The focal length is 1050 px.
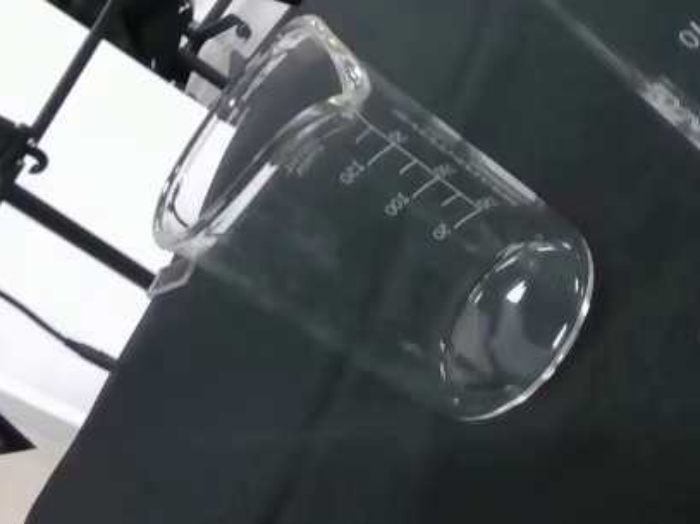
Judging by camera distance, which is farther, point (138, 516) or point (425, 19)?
point (425, 19)

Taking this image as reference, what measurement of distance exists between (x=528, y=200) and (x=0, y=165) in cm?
57.7

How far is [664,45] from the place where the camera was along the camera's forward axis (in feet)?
0.56

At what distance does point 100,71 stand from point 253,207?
194.6cm

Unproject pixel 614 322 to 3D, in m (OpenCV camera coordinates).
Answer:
(0.065, 0.015, 0.255)

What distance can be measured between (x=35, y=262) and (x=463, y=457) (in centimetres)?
179.9

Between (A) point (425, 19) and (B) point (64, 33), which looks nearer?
(A) point (425, 19)

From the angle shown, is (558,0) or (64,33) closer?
(558,0)

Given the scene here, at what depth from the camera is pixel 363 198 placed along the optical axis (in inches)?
10.09

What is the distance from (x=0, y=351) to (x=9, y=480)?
1.60m

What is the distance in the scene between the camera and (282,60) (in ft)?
0.90

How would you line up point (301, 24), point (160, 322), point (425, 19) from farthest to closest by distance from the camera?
point (160, 322) → point (425, 19) → point (301, 24)

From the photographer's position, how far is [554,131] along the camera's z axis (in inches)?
12.86

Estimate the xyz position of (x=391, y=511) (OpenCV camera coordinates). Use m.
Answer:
(0.011, 0.068, 0.288)

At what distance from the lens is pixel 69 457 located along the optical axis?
52.7cm

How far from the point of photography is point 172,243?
0.24 metres

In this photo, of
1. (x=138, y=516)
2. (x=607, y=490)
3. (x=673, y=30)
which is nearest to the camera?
(x=673, y=30)

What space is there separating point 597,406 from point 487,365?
1.76 inches

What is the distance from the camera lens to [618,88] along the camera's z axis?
31.1cm

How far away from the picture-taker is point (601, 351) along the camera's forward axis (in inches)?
9.97

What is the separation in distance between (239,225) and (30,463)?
1.309 feet

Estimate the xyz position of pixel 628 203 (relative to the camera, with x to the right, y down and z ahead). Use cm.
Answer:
(7.4, -1.6, 27.6)

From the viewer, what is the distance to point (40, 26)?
212.6 cm
